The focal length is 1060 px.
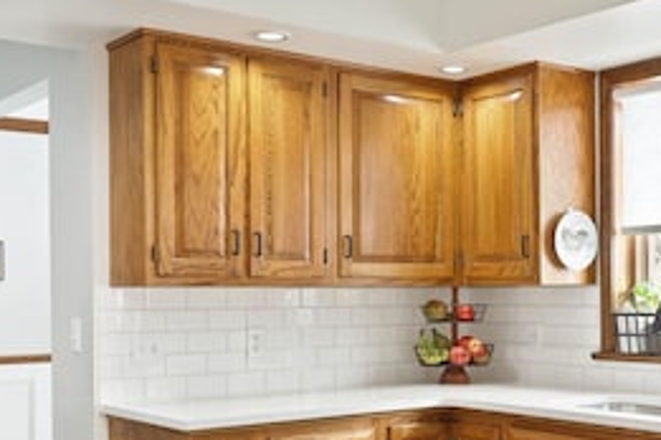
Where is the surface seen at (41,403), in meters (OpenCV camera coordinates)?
(-1.94, 1.26, 7.49)

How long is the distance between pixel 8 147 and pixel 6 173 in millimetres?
174

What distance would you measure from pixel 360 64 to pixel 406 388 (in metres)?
1.32

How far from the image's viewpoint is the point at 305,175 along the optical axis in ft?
13.2

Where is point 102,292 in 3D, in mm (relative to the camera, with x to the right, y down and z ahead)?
(-787, 259, 3852)

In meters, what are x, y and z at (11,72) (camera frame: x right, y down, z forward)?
(-1.30, -0.61, 4.67)

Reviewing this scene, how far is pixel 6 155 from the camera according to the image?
7.65m

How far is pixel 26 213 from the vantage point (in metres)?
7.67

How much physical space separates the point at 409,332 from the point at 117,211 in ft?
4.71

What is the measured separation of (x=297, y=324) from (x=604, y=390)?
4.14 feet

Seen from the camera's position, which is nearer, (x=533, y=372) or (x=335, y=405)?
(x=335, y=405)

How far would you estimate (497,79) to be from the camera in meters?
4.26

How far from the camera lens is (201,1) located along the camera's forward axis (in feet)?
11.2

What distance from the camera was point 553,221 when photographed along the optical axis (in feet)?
13.3

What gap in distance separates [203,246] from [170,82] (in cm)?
57

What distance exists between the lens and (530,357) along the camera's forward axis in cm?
447

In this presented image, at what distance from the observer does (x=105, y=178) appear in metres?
3.89

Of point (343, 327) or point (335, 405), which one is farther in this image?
point (343, 327)

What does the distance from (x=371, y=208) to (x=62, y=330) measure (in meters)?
1.23

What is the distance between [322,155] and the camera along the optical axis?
4.07 metres
